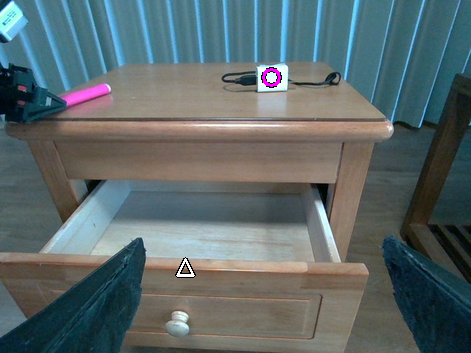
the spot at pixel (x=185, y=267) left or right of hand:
Left
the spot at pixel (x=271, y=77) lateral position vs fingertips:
0.05 m right
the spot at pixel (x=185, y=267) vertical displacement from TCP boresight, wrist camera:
0.14 m down
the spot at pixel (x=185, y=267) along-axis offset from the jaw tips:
0.13 m
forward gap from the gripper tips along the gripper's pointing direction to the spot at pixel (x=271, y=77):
0.39 m
